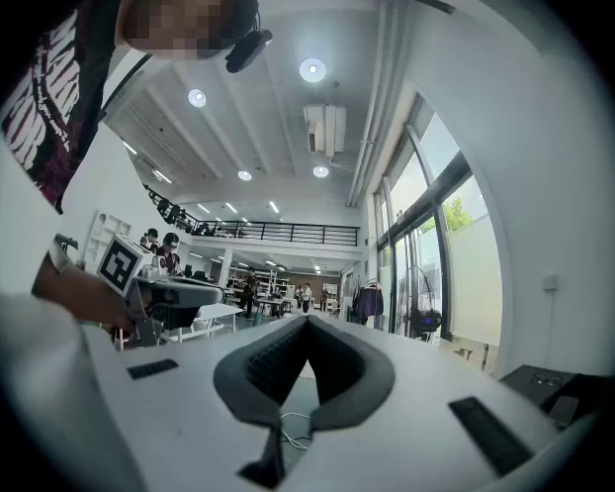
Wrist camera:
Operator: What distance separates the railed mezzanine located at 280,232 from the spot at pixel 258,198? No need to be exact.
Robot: About 1.6 m.
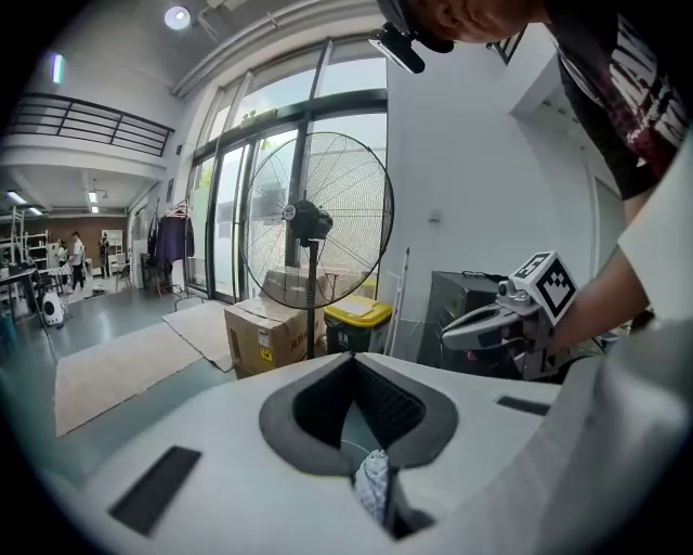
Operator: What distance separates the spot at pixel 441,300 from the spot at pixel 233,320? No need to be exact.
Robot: About 1.2 m.
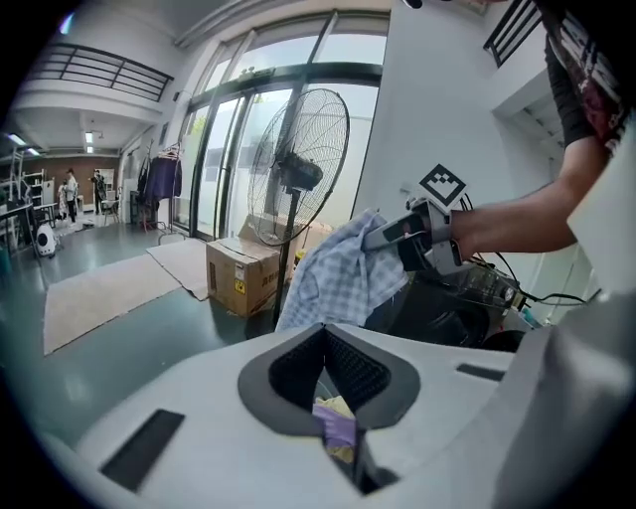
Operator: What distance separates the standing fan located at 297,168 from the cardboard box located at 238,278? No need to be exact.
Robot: About 0.8 m.
